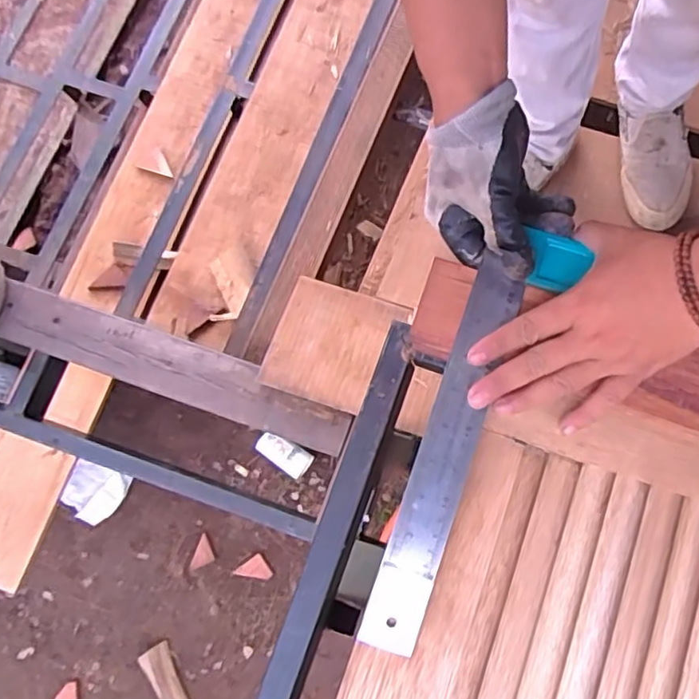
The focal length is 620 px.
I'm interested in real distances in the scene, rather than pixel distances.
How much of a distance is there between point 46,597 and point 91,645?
15.2 centimetres

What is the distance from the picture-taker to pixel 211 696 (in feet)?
4.984

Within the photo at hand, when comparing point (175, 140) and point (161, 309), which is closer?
point (161, 309)

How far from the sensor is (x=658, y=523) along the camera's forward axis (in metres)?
0.413

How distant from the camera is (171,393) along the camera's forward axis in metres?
0.995

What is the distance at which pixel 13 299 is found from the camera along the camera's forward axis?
3.475 ft

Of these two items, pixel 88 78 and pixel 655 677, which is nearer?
pixel 655 677

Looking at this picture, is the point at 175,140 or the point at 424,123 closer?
the point at 424,123

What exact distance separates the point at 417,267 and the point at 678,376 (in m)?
0.605

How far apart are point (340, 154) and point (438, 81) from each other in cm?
77.9

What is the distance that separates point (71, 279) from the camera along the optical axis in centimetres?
143.1

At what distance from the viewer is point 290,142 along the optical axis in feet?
4.301

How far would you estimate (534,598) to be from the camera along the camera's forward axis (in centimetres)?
41.9

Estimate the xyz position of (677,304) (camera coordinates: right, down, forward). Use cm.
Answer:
(20.2, -2.8, 35.0)

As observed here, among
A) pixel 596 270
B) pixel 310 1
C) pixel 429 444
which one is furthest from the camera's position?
pixel 310 1

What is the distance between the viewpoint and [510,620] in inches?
16.51

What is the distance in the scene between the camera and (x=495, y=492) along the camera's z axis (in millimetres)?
422

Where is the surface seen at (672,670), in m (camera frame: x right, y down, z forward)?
(0.220, 0.217, 0.396)

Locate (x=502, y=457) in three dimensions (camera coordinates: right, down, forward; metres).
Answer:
(0.110, 0.076, 0.425)

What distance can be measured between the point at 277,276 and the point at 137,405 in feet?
2.329

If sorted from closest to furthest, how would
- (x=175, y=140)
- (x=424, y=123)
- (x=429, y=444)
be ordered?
(x=429, y=444) < (x=424, y=123) < (x=175, y=140)

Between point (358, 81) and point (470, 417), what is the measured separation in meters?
0.955

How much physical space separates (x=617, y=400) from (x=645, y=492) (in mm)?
76
